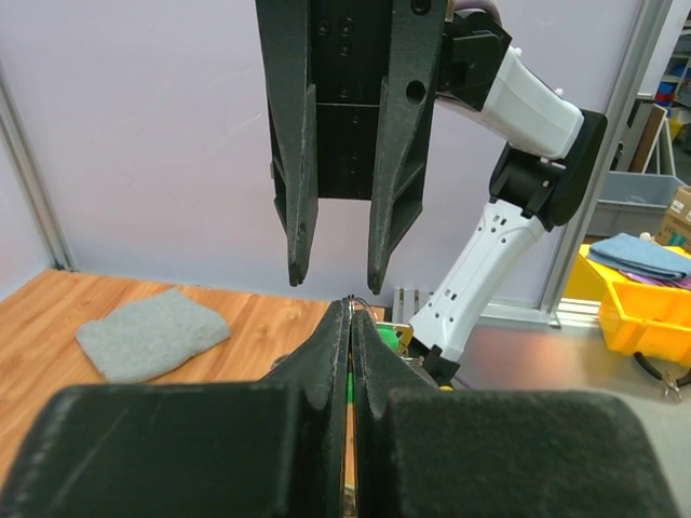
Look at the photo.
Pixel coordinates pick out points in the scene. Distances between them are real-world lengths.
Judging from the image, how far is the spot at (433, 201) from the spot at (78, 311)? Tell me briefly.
About 67.3 cm apart.

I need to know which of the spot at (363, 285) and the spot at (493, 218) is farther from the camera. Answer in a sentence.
It would be the spot at (363, 285).

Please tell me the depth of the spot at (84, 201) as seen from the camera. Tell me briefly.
83.5 cm, roughly.

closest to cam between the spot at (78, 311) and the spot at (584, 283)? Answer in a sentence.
It's the spot at (78, 311).

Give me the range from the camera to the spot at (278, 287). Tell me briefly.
89.0 cm, roughly.

